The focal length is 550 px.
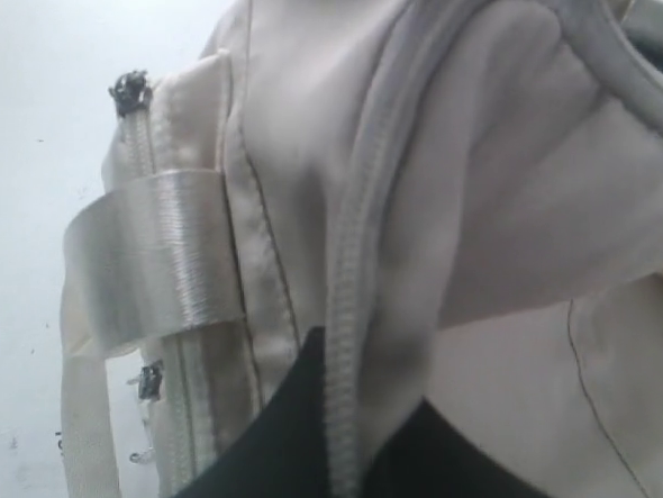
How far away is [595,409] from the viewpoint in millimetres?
258

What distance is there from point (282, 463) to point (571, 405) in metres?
0.22

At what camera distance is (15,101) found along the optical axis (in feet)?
1.04

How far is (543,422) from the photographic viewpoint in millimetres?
253

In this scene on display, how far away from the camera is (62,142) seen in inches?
12.26

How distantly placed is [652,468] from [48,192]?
1.072ft

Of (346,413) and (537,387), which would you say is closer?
(346,413)

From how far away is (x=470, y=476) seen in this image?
67 millimetres

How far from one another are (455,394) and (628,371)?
0.287ft

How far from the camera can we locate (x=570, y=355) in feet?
0.86

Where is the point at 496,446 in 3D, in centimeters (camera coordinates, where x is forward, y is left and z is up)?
(24.9, -7.2, -8.7)

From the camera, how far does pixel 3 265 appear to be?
0.938ft

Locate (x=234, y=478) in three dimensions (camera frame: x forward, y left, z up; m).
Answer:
(0.069, 0.012, -0.028)

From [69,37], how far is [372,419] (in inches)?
13.28

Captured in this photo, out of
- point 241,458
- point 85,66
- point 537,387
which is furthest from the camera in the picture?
point 85,66

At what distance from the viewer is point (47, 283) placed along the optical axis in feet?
0.94

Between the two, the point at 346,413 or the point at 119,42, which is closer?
the point at 346,413

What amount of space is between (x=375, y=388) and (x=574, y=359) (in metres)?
0.20

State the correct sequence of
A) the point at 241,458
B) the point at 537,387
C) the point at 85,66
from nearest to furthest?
the point at 241,458 < the point at 537,387 < the point at 85,66

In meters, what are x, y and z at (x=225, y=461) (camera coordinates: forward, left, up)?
(0.073, 0.014, -0.027)

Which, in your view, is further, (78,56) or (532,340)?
(78,56)

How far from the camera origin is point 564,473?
251 millimetres

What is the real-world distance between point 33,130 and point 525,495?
32.6 cm
